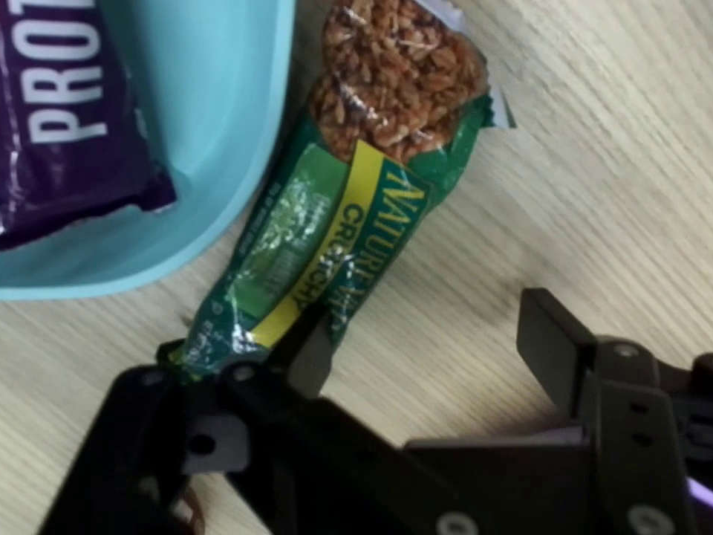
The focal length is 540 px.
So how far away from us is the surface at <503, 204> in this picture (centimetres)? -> Around 16.8 centimetres.
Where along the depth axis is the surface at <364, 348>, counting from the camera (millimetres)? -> Around 187 millimetres.
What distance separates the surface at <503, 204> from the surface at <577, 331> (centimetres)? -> Around 4.9 centimetres.
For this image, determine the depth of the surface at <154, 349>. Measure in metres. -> Around 0.185 metres.
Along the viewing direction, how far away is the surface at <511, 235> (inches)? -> Around 6.8 inches.
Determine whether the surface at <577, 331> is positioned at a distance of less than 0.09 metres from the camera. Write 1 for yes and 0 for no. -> 0
